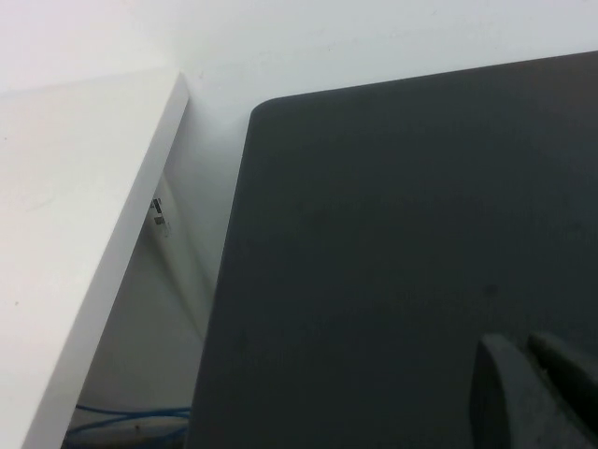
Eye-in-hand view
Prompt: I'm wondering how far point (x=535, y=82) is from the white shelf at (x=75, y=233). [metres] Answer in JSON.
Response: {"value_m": 0.425}

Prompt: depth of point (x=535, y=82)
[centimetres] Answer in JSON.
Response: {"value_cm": 53.3}

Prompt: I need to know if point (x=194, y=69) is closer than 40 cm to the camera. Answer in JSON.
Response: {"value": false}

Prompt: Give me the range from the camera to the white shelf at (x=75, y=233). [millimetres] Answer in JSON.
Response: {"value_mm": 433}

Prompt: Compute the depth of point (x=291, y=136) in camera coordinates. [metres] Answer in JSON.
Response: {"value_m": 0.539}

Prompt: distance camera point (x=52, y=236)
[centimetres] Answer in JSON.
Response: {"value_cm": 43.6}

